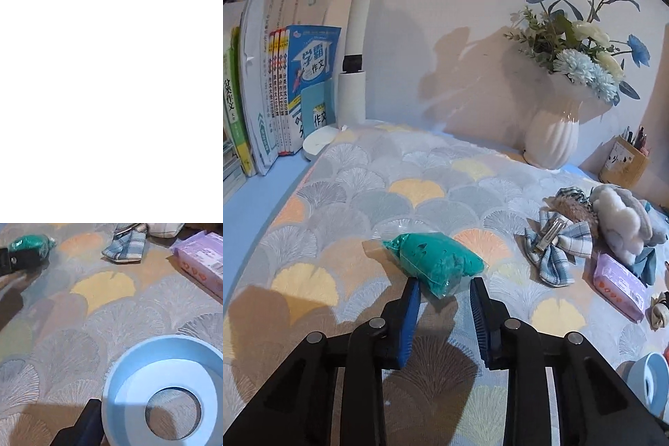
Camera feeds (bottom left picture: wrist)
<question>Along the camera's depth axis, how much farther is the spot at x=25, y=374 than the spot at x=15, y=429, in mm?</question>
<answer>25 millimetres</answer>
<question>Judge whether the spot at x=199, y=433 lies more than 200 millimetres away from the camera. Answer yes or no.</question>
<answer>no</answer>
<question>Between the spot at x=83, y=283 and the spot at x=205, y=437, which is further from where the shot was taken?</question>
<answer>the spot at x=83, y=283</answer>
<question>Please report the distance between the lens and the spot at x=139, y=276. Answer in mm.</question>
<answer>201 millimetres</answer>
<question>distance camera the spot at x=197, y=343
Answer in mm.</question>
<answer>118 millimetres</answer>
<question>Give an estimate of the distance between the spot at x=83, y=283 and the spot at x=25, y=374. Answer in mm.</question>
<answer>91 millimetres</answer>
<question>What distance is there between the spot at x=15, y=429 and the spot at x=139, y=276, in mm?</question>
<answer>145 millimetres</answer>
